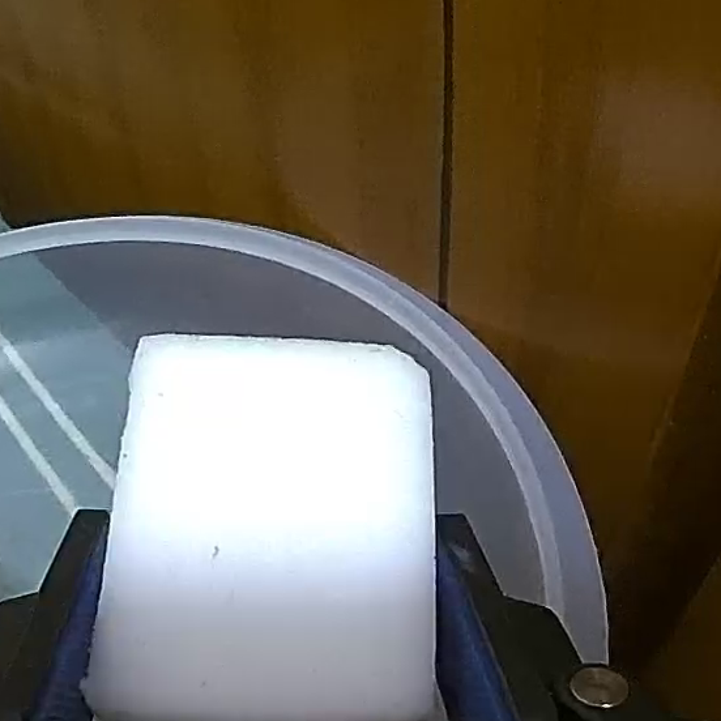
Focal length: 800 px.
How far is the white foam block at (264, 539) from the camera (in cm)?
10.8
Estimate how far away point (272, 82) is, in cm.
18.6
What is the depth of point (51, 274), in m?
0.224
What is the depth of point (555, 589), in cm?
12.3
